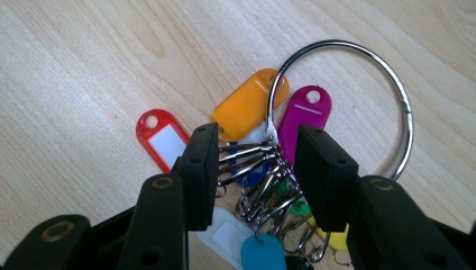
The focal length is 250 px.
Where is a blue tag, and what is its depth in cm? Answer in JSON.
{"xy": [262, 251], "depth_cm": 12.0}
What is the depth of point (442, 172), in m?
0.144
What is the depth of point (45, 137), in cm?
12.6
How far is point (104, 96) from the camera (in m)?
0.128
